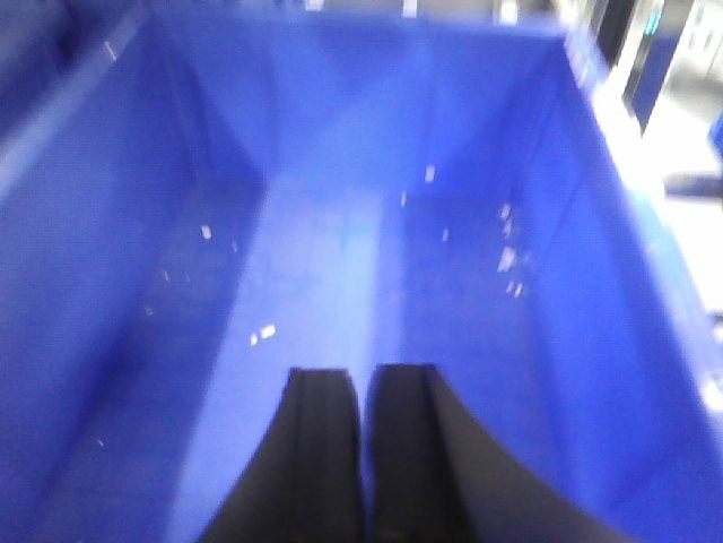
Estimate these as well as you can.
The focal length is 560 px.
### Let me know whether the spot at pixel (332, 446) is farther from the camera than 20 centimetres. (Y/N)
N

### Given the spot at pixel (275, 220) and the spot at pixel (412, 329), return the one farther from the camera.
the spot at pixel (275, 220)

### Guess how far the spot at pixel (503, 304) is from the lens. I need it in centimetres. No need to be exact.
46 centimetres

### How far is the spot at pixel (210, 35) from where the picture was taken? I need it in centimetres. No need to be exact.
46 centimetres

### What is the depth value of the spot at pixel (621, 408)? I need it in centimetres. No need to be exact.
29 centimetres

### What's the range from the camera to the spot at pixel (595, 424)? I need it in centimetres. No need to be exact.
32 centimetres

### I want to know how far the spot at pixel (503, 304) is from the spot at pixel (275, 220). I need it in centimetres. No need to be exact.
22 centimetres

